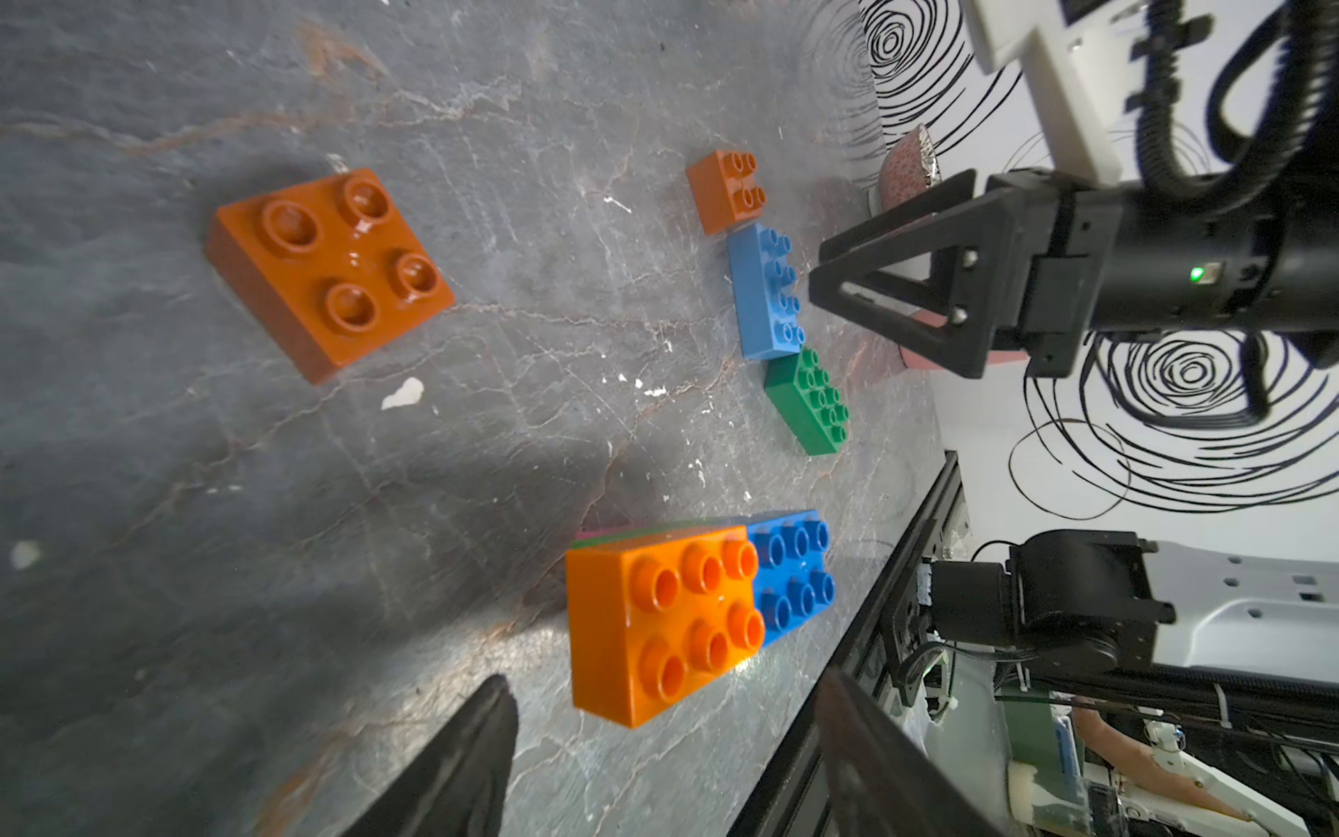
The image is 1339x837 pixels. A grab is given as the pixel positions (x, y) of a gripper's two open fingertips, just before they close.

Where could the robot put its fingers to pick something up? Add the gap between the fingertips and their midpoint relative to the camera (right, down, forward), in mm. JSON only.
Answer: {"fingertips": [[668, 462], [683, 714]], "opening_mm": 69, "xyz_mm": [4, 46, 142]}

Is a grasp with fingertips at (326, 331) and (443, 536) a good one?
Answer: No

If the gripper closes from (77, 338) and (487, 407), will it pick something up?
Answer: No

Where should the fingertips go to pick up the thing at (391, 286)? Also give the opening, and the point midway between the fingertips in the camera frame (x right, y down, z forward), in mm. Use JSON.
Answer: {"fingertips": [[200, 345], [432, 243]], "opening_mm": 55, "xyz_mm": [-75, -30, 107]}

